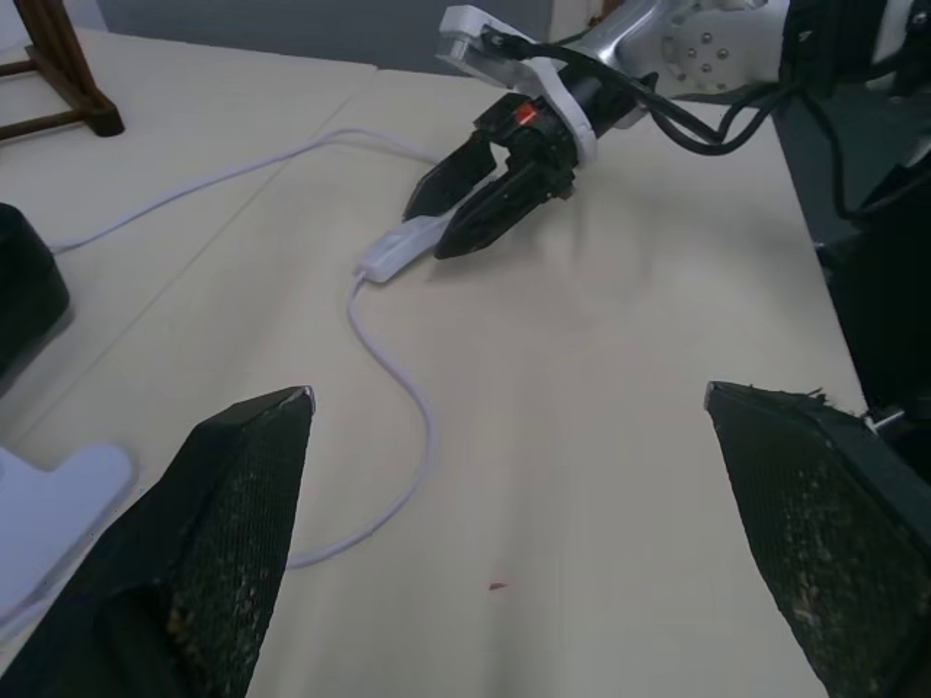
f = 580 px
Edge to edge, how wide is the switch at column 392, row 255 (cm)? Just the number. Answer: 2.2
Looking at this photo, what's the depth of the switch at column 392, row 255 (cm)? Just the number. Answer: 33.8
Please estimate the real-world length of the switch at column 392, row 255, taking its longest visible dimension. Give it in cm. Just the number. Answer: 7.5
